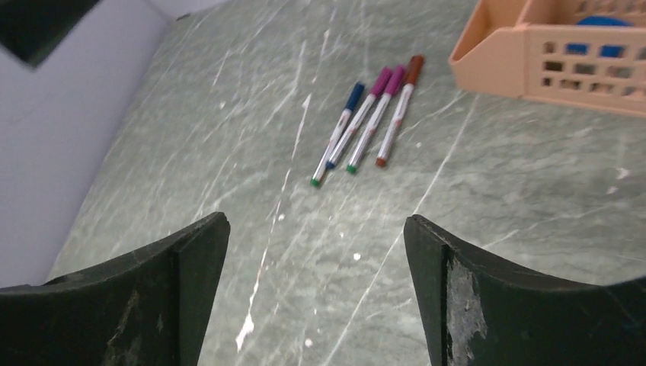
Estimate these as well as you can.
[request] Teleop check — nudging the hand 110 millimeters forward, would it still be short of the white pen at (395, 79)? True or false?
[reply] True
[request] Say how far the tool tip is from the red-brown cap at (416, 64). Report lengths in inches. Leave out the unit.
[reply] 11.5
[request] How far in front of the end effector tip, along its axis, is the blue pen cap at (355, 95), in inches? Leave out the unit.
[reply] 10.2
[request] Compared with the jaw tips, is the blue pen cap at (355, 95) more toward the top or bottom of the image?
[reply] Top
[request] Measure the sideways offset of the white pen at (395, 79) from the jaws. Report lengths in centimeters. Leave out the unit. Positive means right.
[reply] +8.2
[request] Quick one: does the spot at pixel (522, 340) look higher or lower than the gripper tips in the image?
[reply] Lower
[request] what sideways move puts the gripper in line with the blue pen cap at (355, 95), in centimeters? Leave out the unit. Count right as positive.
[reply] +3.7
